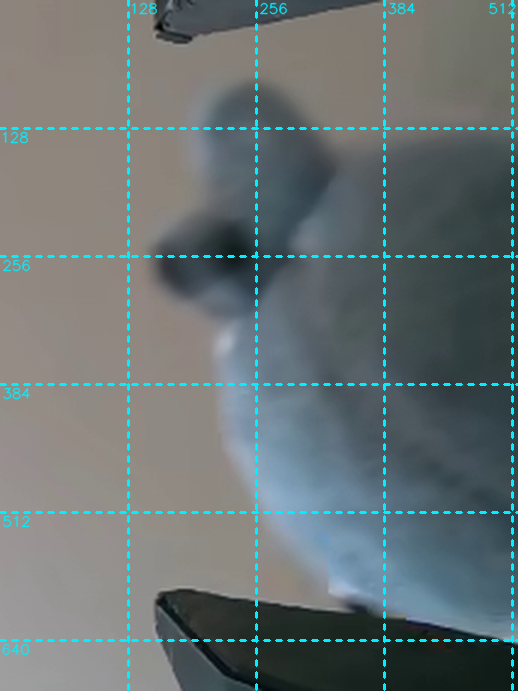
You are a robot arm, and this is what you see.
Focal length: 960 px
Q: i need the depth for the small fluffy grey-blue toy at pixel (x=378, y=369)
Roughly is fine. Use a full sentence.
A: From the viewpoint of this photo, the small fluffy grey-blue toy at pixel (x=378, y=369) is 123 mm away.
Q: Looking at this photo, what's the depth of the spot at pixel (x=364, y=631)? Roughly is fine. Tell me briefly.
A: The spot at pixel (x=364, y=631) sits 106 mm from the camera.
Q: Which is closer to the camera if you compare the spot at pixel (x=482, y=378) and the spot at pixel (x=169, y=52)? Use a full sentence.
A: Of the spot at pixel (x=482, y=378) and the spot at pixel (x=169, y=52), the lower depth value goes to the spot at pixel (x=482, y=378).
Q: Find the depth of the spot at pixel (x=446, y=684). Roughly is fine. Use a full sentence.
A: The spot at pixel (x=446, y=684) has a depth from the camera of 88 mm.
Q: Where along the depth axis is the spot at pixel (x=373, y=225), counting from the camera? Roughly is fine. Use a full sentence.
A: The scene depth at the spot at pixel (x=373, y=225) is 128 mm.
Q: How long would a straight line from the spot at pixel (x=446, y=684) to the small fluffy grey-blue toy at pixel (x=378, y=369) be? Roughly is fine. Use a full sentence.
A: Between the spot at pixel (x=446, y=684) and the small fluffy grey-blue toy at pixel (x=378, y=369), the distance is 45 mm.
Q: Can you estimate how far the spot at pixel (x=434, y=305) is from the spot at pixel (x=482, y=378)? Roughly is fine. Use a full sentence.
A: The 3D distance between the spot at pixel (x=482, y=378) and the spot at pixel (x=434, y=305) comes to 11 mm.
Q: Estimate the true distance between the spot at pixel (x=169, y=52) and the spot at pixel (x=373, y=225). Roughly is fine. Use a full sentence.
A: The spot at pixel (x=373, y=225) lies at a distance from the spot at pixel (x=169, y=52) of about 141 mm.
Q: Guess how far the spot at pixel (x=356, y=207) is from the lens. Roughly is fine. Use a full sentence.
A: The estimated depth of the spot at pixel (x=356, y=207) from the camera is 130 mm.
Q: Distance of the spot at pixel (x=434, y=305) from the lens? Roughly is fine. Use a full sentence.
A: The spot at pixel (x=434, y=305) has a depth from the camera of 122 mm.
